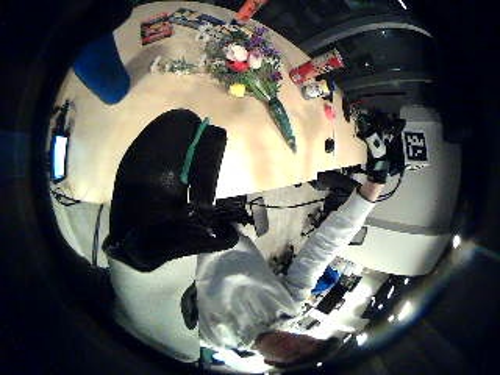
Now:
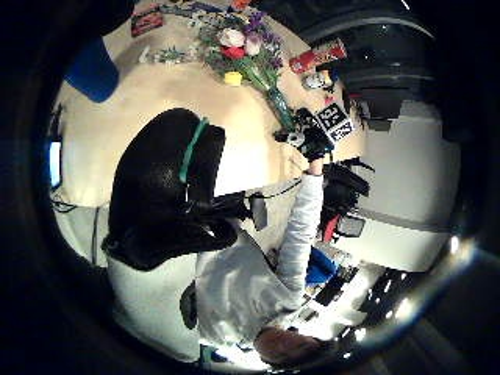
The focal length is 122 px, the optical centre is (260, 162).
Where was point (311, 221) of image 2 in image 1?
moved
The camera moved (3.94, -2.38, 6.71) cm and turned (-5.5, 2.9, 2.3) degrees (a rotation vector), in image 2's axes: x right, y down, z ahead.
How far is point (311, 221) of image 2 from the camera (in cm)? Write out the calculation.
Match in image 1: it moved, so can't triangulate
Estimated depth ≈ 32.6 cm
